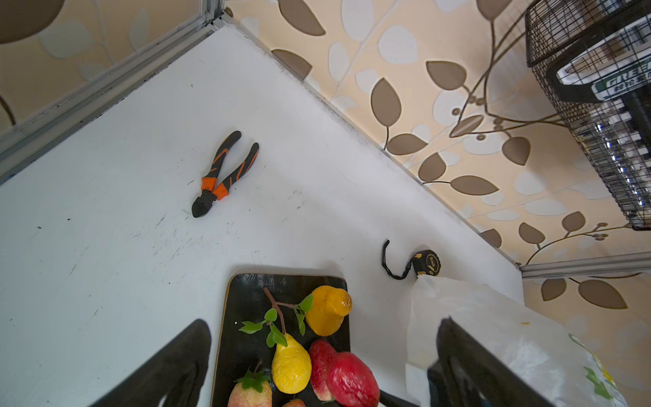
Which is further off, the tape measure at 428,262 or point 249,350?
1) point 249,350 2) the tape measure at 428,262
2)
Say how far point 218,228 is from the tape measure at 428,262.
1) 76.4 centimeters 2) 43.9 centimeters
2)
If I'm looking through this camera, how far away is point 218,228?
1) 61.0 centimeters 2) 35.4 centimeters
2)
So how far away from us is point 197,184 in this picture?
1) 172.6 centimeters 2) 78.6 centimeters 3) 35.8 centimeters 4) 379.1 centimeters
3)
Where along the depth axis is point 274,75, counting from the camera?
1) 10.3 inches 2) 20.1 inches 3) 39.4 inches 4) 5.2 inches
2)
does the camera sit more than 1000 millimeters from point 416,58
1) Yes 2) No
2)
